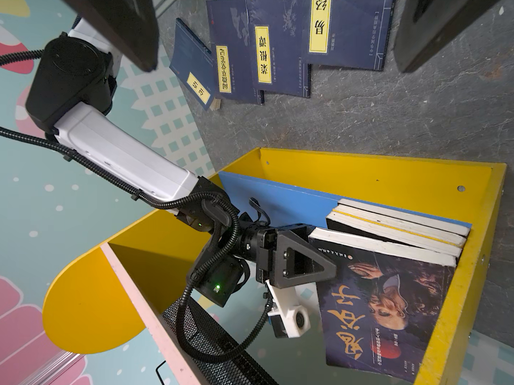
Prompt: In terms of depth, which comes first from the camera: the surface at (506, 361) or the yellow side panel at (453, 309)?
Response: the yellow side panel at (453, 309)

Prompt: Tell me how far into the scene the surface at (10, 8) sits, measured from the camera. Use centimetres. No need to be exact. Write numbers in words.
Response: sixty-one centimetres

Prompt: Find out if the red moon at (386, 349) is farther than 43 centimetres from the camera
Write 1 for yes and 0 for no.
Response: 0

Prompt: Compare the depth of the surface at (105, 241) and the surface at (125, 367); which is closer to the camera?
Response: the surface at (105, 241)

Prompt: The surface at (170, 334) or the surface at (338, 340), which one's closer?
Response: the surface at (170, 334)

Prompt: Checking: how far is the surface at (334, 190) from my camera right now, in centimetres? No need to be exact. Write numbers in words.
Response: fifty-one centimetres

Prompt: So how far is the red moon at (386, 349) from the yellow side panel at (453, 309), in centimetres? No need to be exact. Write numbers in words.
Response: seventeen centimetres

